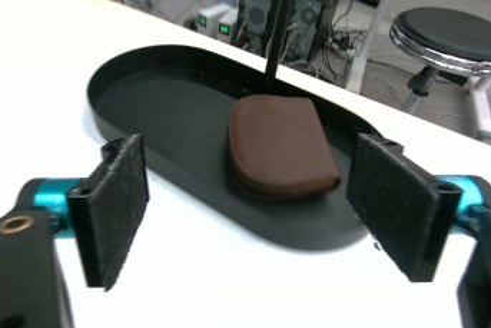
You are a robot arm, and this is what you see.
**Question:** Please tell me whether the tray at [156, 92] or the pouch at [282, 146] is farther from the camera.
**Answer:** tray

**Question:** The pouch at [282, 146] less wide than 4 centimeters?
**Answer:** no

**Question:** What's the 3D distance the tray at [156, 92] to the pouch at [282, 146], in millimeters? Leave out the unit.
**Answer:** 165

